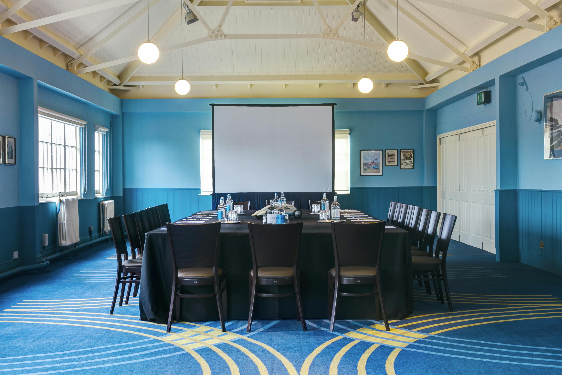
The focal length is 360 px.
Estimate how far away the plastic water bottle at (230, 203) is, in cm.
473.4
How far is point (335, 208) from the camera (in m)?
4.44
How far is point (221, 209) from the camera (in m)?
4.39
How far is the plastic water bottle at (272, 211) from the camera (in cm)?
381.4
